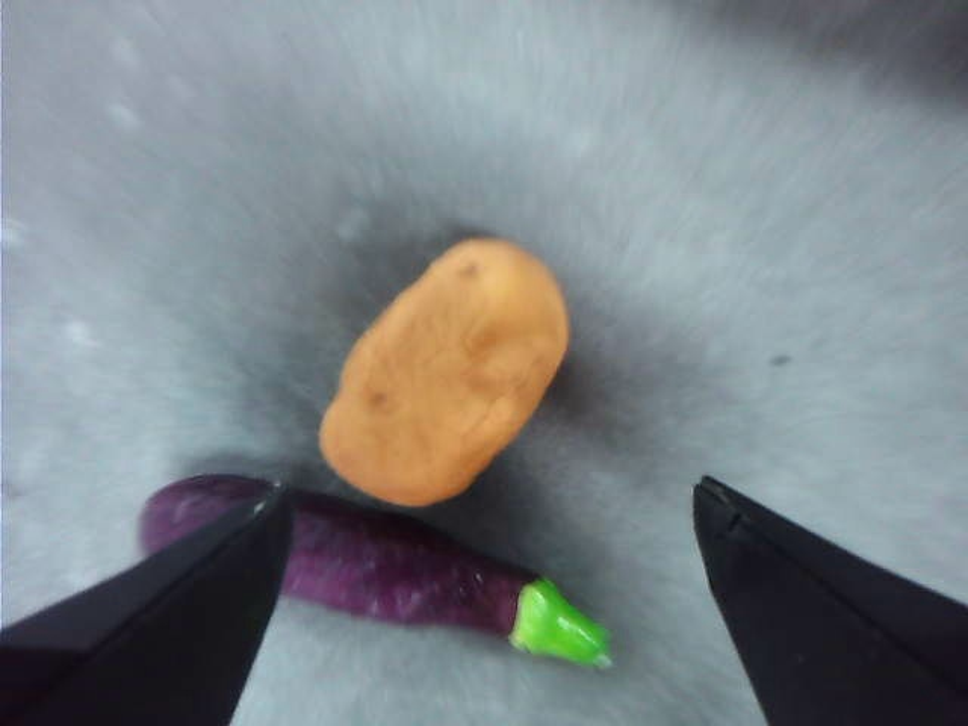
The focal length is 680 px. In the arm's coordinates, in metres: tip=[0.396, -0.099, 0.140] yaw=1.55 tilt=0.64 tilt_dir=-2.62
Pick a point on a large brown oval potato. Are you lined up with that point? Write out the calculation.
Large brown oval potato: pixel (448, 371)
Going straight down, the gripper lands at: (619, 497)
Offset right in the image ≈ -0.041 m
Offset up in the image ≈ 0.039 m
Image right, in the arm's axes = (cos(yaw), sin(yaw)) = (cos(1.55), sin(1.55)) = (0.021, 1.000)
Image up, in the arm's axes = (-sin(yaw), cos(yaw)) = (-1.000, 0.021)
Move = offset right × image right + offset up × image up = -0.041 × (0.021, 1.000) + 0.039 × (-1.000, 0.021) = (-0.040, -0.040) m
Goal = tip + move = (0.396, -0.099) + (-0.040, -0.040) = (0.356, -0.139) m
Distance to move = √((-0.040)² + (-0.040)²) = 0.057 m
Lined up (within 0.02 m)? 0.057 ≥ 0.02, so no
